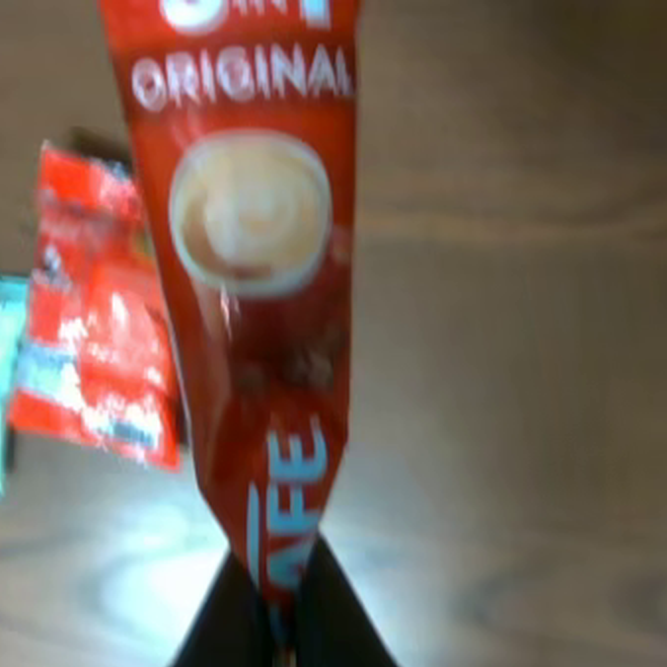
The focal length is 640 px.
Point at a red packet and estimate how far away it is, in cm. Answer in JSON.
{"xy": [97, 391], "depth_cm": 35.9}
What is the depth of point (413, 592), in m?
0.38
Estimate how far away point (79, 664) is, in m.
0.41
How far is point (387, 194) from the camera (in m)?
0.36
